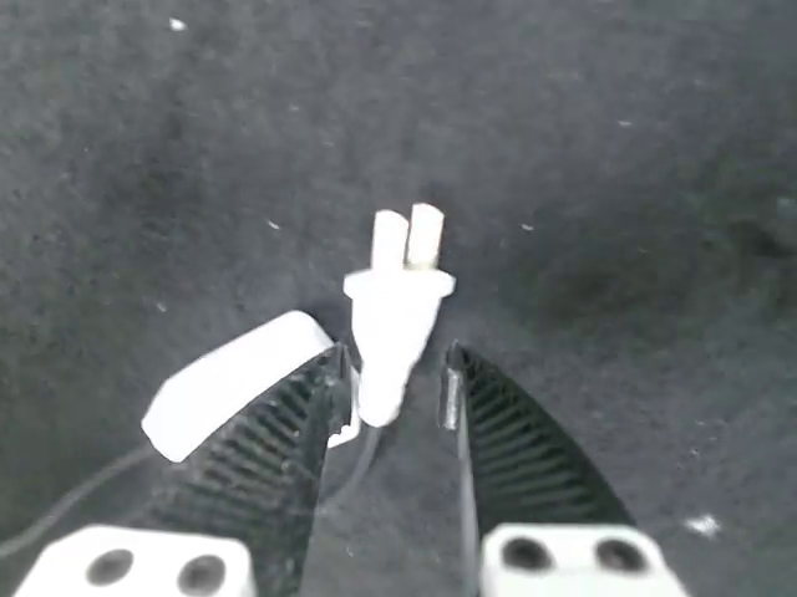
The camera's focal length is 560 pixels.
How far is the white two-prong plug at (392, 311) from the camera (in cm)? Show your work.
Actual span: about 2.3 cm
Edges: (344, 290), (431, 329)
Span in pixels = sqrt((431 - 344)^2 + (329 - 290)^2) = 95 px
Distance = focal length * actual span / span in pixels = 560 * 2.3 / 95 = 13.6 cm
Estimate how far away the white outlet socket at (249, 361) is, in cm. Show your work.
Actual span: about 5.3 cm
Edges: (150, 439), (309, 316)
Span in pixels = sqrt((309 - 150)^2 + (439 - 316)^2) = 201 px
Distance = focal length * actual span / span in pixels = 560 * 5.3 / 201 = 14.8 cm
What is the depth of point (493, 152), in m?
0.119
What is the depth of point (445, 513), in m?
0.175
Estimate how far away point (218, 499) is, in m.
0.086
